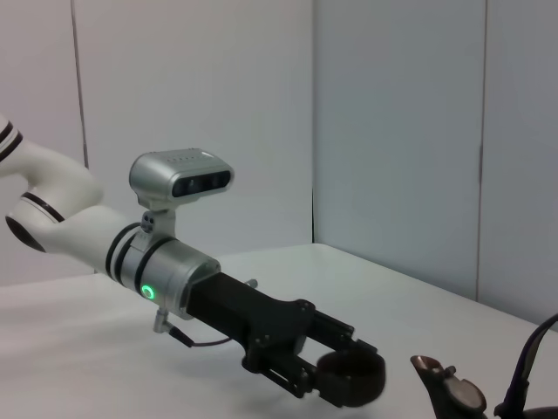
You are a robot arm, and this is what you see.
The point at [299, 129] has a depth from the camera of 97.4 centimeters.
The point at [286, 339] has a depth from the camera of 38.7 centimeters.
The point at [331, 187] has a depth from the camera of 97.1 centimeters.
